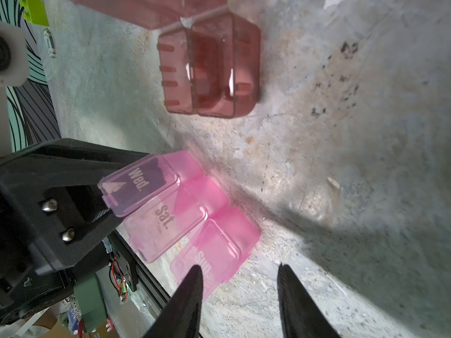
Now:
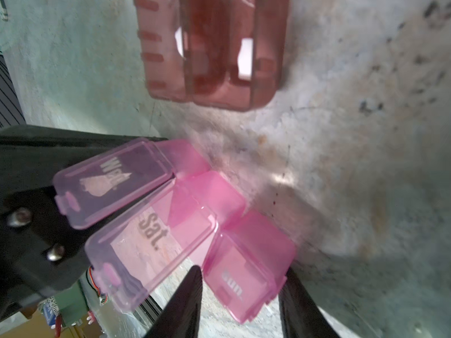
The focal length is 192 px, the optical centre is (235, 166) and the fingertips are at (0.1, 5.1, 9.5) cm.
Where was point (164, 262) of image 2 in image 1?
[171, 236]
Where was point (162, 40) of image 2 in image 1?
[177, 71]
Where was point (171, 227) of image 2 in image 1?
[176, 214]
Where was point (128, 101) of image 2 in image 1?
[150, 116]
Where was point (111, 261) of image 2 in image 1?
[138, 234]
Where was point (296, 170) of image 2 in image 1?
[275, 162]
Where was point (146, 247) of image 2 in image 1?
[159, 226]
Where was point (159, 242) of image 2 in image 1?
[168, 224]
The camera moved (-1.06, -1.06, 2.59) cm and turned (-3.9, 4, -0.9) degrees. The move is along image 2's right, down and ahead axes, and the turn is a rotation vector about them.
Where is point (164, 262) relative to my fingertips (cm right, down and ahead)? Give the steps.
Same point in image 1: (171, 236)
Lens distortion: small
With the camera's turn undone = (171, 236) rotated by (3.9, -4, 0.9) degrees = (156, 222)
Shift in y = 222 - 262 = -40 px
Pixels from centre = 222 - 166 = 56 px
Depth = (focal length * move down - pixels from centre * move ahead) / shift = (192 * (-1.06) - 56 * 2.59) / (-40) = (-203.52 - 145.04) / (-40) = -348.56 / (-40) = 8.7 cm
Right of the camera ≈ -3.2 cm
Down from the camera ≈ 4.1 cm
From the fingertips = (right, down, depth) - fingertips = (-3.2, 4.1, 8.7) - (0.1, 5.1, 9.5) = (-3.3, -1.0, -0.8) cm
Between the fingers? maybe
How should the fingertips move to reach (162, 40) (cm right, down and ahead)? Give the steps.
Same point in image 1: (177, 71)
Lens distortion: small, but non-square pixels can throw off triangulation
Depth by eye ≈ 8.2 cm
Right of the camera ≈ -3.1 cm
Down from the camera ≈ -5.0 cm
From the fingertips = (right, down, depth) - fingertips = (-3.1, -5.0, 8.2) - (0.1, 5.1, 9.5) = (-3.2, -10.1, -1.3) cm
Between the fingers? no
